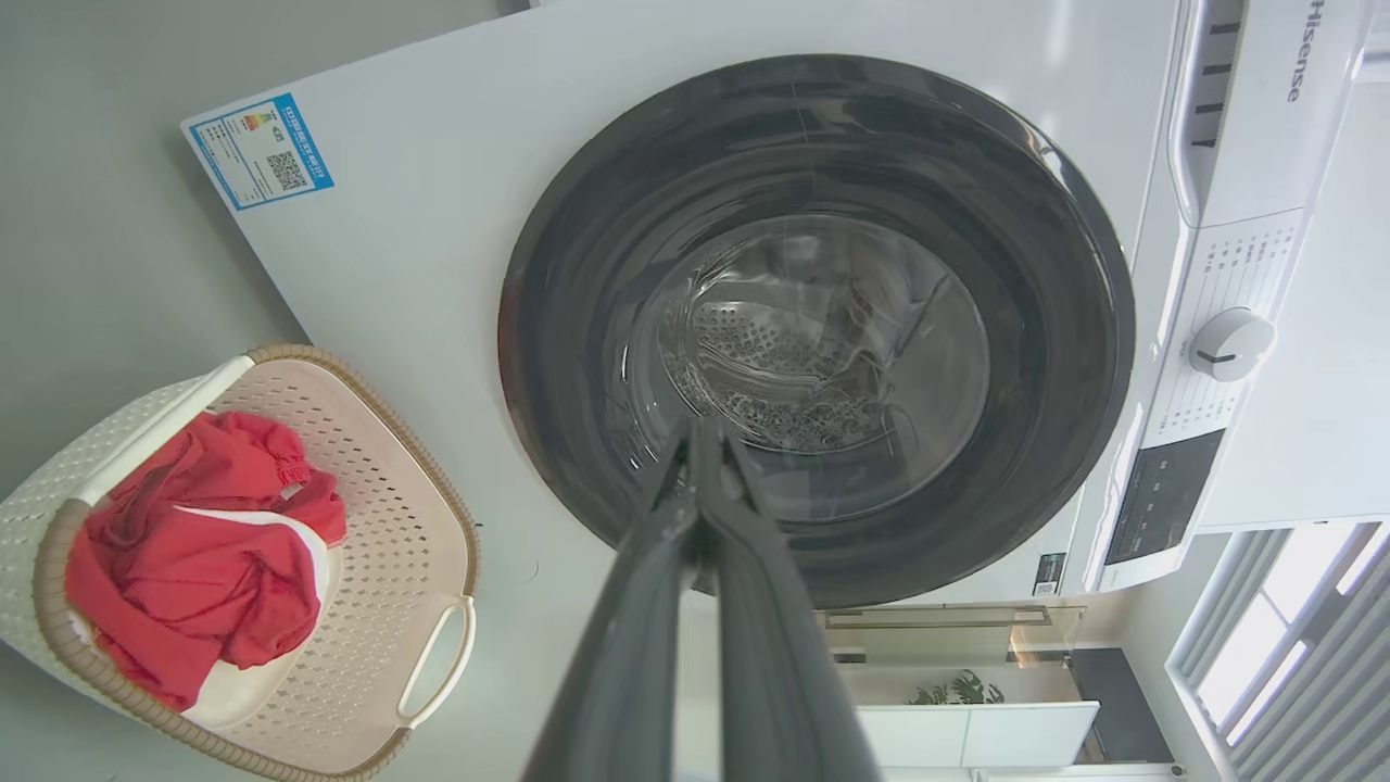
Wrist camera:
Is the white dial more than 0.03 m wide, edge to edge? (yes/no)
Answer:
Yes.
